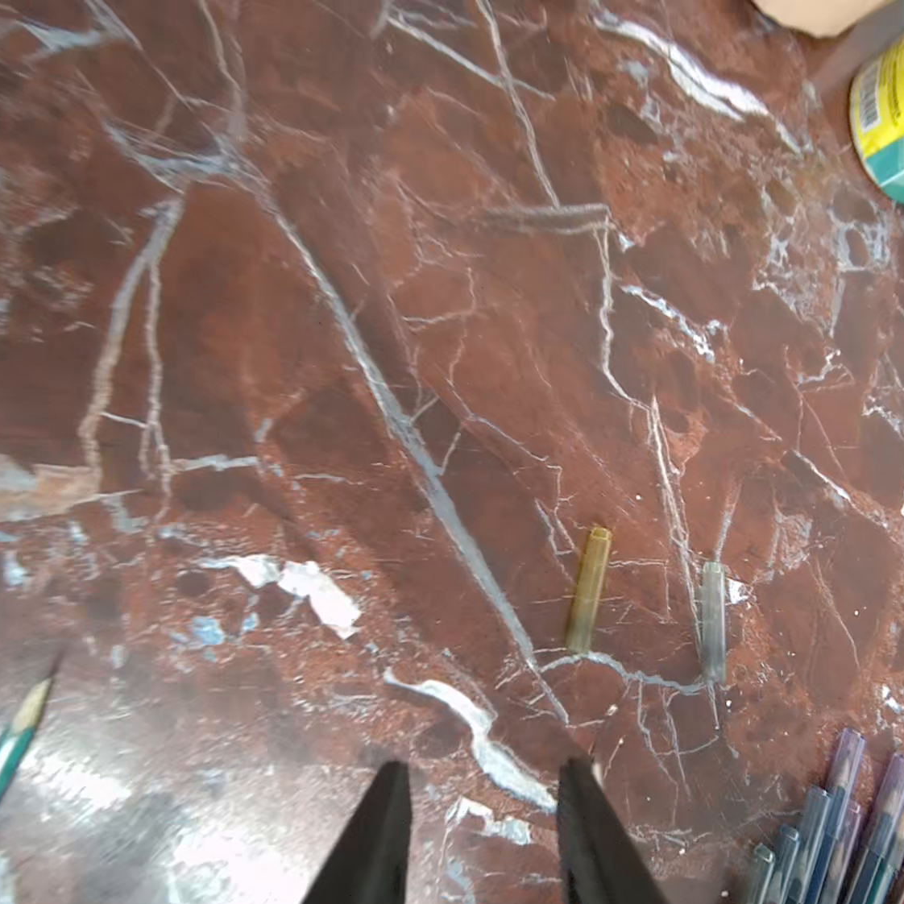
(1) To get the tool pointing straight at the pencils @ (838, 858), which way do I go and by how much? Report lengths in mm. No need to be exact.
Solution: right by 167, then down by 174
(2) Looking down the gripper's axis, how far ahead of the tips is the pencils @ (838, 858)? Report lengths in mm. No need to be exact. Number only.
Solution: 89
